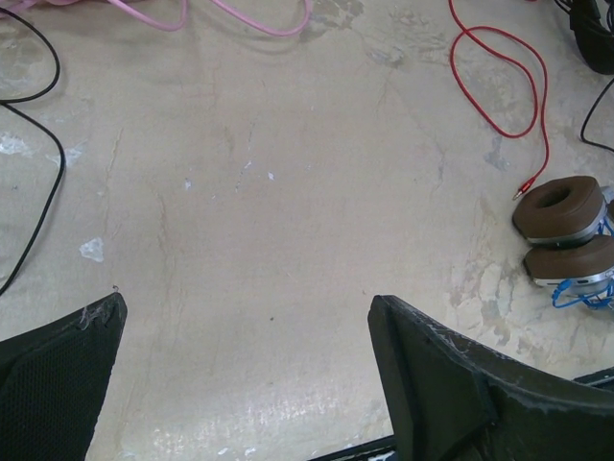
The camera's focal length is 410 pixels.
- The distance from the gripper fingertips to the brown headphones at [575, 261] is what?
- 37.8 cm.
